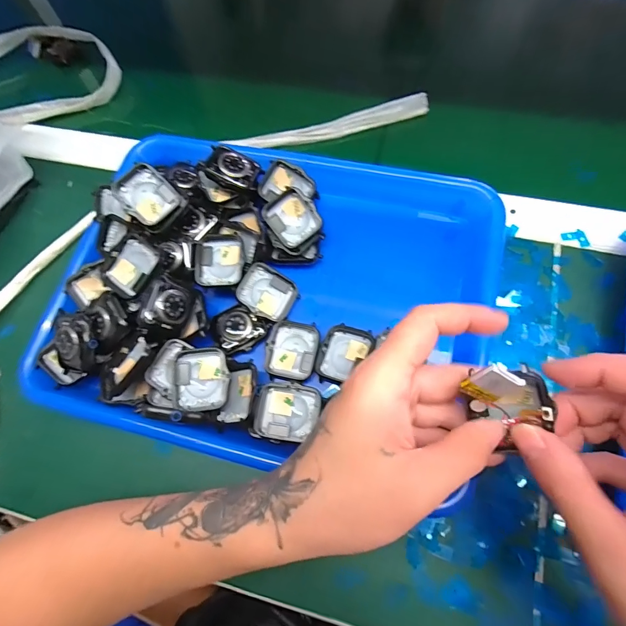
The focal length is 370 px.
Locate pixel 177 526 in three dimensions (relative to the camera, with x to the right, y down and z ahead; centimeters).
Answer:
(-6.7, 10.5, 18.1)

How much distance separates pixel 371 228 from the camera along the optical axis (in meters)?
0.316

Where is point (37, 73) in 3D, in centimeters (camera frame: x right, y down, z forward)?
(-35.9, -31.2, 48.0)

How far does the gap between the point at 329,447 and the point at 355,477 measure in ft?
0.053

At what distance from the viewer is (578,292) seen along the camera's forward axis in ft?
0.957

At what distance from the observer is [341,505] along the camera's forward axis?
158mm

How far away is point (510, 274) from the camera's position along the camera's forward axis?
29.6 cm

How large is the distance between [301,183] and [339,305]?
113 mm

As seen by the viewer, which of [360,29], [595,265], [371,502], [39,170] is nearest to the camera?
[371,502]

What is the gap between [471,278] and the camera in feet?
0.925

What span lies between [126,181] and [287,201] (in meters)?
0.126

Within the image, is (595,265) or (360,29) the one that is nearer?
(595,265)

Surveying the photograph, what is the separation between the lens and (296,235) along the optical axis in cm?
30.4

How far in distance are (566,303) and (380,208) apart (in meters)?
0.166

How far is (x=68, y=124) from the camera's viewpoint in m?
0.411

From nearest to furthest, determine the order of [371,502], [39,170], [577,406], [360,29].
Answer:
[371,502] < [577,406] < [39,170] < [360,29]

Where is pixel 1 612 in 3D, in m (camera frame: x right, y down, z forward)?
(-0.168, 0.161, 0.199)

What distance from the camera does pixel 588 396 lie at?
7.06 inches

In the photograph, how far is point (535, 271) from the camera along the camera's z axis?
0.979ft

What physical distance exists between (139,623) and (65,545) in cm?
73.5

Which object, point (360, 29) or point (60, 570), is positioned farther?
point (360, 29)

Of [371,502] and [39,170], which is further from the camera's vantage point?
[39,170]

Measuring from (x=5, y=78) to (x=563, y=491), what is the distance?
2.201ft
